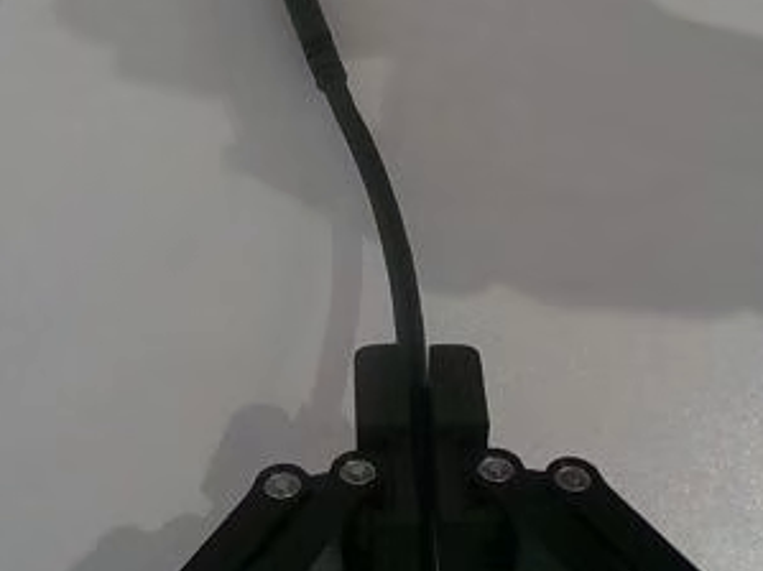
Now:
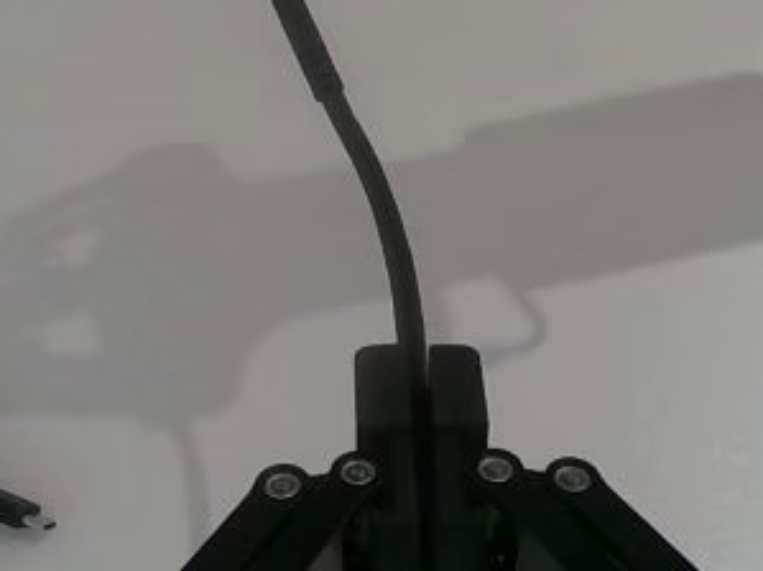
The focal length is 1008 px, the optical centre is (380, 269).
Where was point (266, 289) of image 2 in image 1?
[287, 113]
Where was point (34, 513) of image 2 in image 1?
out of view
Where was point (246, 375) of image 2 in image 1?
[229, 233]
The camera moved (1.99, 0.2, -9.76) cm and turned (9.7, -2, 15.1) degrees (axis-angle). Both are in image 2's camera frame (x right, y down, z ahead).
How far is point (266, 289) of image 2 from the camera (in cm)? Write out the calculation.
Same point in image 1: (287, 113)
Lens distortion: small
Without the rotation = (287, 113) rotated by (-9.7, 2, -15.1) degrees = (308, 308)
Disparity in x = 308 - 266 = 42 px
Pixels from centre = 308 - 380 = -72 px
Depth = (focal length · move right - pixels from centre · move ahead) / disparity = (1008 · 1.99 - (-72) · (-9.76)) / 42 = (2005.92 - 702.72) / 42 = 1303.2 / 42 = 31.0 cm
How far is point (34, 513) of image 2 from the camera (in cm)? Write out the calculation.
Same point in image 1: out of view, so can't triangulate
Depth by eye ≈ 26.5 cm
